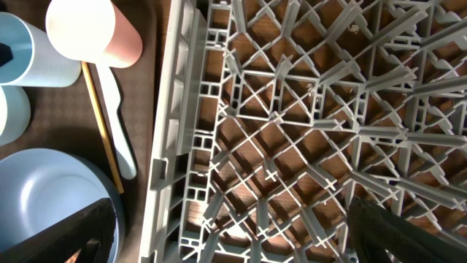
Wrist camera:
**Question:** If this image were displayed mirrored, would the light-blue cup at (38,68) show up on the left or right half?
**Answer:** Right.

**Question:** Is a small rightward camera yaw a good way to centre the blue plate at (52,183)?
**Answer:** No.

